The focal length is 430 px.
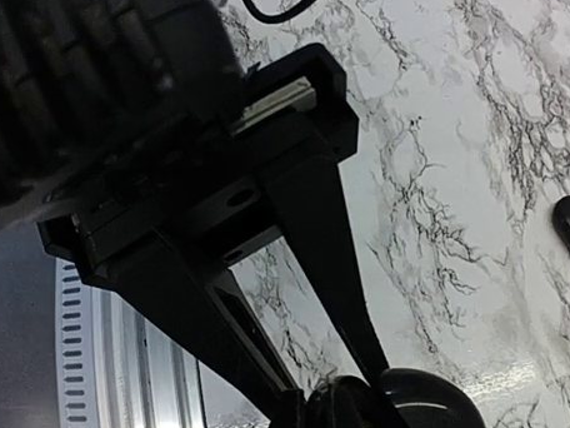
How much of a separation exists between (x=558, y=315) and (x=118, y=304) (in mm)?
365

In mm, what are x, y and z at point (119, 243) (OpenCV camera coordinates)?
(-43, 8, 106)

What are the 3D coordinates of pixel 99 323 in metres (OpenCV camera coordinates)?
(-0.155, 0.092, 0.331)

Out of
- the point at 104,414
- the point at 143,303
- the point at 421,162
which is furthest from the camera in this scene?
the point at 421,162

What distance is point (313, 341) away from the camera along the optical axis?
31.4 cm

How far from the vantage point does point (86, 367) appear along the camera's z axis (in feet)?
1.039

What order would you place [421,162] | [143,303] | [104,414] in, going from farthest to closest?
[421,162] → [104,414] → [143,303]

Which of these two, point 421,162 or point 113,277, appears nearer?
point 113,277

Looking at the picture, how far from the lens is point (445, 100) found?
0.394 meters

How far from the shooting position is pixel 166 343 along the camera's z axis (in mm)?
322

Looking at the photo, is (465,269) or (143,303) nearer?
(143,303)

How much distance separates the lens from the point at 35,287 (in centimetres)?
34.8

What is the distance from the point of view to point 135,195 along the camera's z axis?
10.9 cm

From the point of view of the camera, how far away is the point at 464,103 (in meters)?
0.392

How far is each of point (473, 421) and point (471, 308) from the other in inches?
9.63

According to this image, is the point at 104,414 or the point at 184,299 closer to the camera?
the point at 184,299

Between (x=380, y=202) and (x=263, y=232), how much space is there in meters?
0.223

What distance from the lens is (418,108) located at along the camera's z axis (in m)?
0.392

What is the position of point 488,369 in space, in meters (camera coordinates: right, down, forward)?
(0.154, 0.122, 0.292)

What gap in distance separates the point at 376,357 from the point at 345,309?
1.6 cm

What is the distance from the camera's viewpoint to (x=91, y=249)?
0.350ft

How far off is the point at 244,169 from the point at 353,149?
52 mm

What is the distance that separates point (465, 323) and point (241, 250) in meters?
0.228
